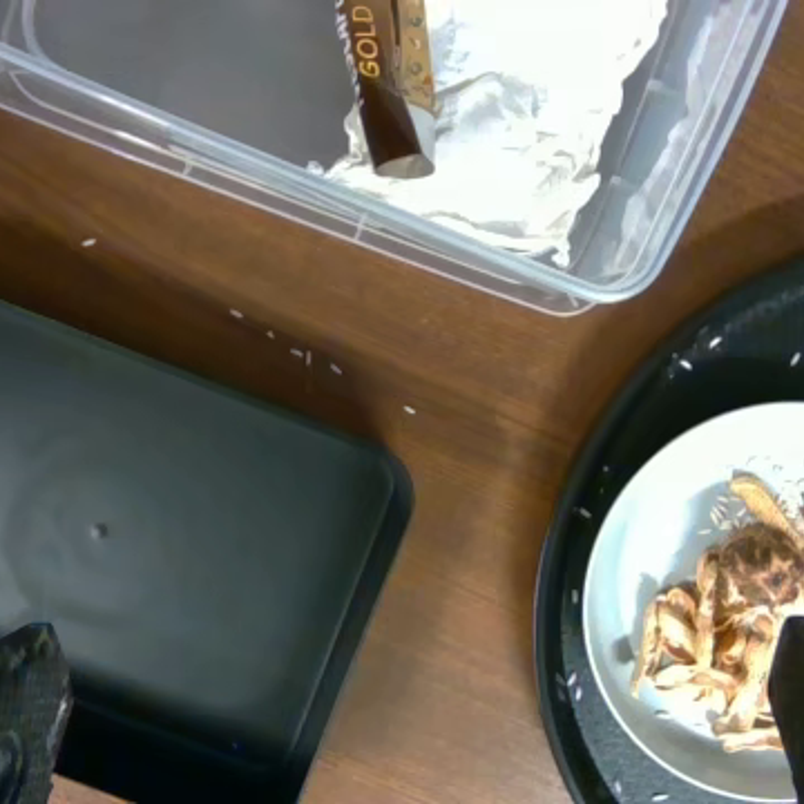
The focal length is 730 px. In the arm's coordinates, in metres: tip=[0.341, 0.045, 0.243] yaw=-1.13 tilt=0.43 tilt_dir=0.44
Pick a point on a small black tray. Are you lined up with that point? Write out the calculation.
Small black tray: at (10, 479)
Spot straight below the gripper: (423, 458)
Error right in the image ≈ -0.200 m
Error up in the image ≈ -0.013 m
Image right, in the arm's axes = (cos(yaw), sin(yaw)) = (cos(-1.13), sin(-1.13)) = (0.427, -0.904)
Image up, in the arm's axes = (-sin(yaw), cos(yaw)) = (0.904, 0.427)
Move = error right * image right + error up * image up = -0.200 * (0.427, -0.904) + (-0.013) * (0.904, 0.427) = (-0.097, 0.175) m
Target = tip + move = (0.341, 0.045) + (-0.097, 0.175) = (0.244, 0.220) m
Distance to move = sqrt((-0.097)^2 + 0.175^2) = 0.200 m
Lined up (within 0.02 m)? 0.200 >= 0.02, so no
